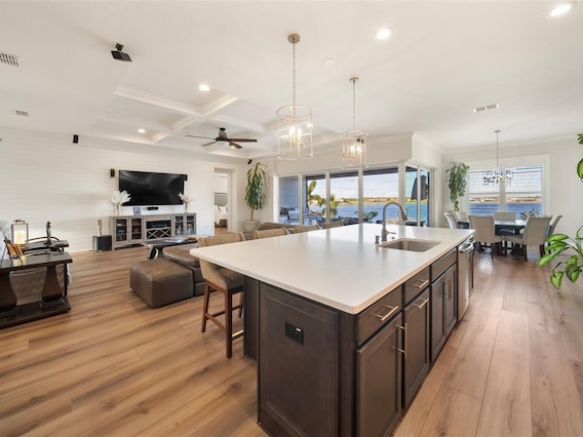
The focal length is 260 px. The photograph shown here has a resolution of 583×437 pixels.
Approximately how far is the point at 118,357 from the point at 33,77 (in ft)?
11.5

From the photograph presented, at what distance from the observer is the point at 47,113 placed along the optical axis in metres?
4.49

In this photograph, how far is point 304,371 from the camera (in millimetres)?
1202

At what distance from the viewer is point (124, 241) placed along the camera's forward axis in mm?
6685

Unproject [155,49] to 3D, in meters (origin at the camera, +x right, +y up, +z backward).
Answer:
(-1.36, 1.69, -2.60)

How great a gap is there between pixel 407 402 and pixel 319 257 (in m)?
1.00

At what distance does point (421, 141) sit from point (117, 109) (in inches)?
259

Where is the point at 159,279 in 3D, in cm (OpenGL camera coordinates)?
(-154, -71, -304)

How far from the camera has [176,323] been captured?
268 centimetres

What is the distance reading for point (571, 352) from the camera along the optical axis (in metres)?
2.13

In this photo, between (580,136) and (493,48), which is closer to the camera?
(580,136)

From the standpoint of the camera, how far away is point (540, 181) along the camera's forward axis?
21.3 ft

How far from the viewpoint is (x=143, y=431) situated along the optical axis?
1438 millimetres

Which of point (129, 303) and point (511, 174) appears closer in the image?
point (129, 303)

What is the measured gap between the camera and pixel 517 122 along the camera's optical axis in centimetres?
505

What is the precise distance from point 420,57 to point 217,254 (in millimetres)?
2873

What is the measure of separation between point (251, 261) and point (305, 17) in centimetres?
203

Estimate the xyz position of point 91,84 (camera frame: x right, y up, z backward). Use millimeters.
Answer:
(-2609, 1753, -3409)

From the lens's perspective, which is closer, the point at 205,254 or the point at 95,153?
the point at 205,254

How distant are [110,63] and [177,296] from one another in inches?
109

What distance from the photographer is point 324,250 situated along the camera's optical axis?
77.6 inches

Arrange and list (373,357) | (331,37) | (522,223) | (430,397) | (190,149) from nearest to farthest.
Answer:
(373,357) < (430,397) < (331,37) < (522,223) < (190,149)

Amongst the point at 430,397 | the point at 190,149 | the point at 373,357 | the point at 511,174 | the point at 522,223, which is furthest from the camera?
the point at 190,149
